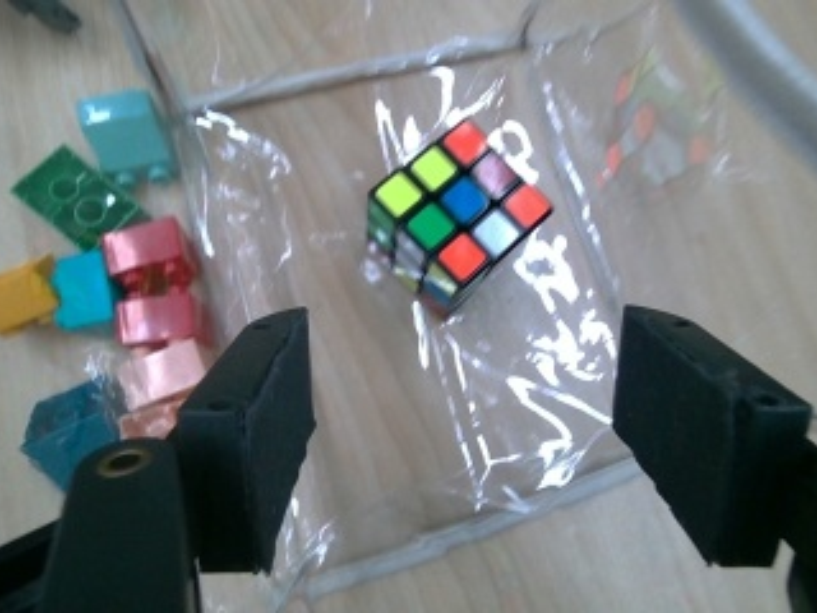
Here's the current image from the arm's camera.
dist the puzzle cube near x=455, y=213 to the toy bricks near x=103, y=307? [cm] Return JSON.

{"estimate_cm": 15.0}

Do you know how wide the toy bricks is? [cm] Return JSON.

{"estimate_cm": 2.3}

